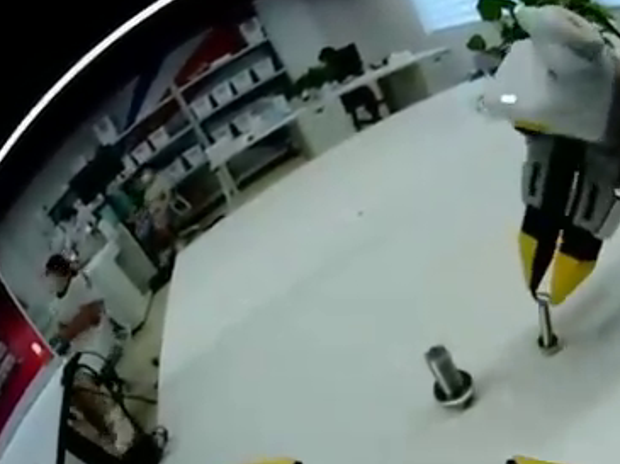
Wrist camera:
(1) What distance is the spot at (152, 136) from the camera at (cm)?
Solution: 539.9
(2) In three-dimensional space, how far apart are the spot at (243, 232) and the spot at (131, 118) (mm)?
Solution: 5654
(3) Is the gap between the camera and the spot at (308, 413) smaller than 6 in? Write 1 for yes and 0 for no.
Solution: 0
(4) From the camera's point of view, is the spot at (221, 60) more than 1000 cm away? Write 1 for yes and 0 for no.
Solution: 0
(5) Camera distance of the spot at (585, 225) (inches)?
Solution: 7.3
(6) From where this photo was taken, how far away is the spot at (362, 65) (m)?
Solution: 4.372
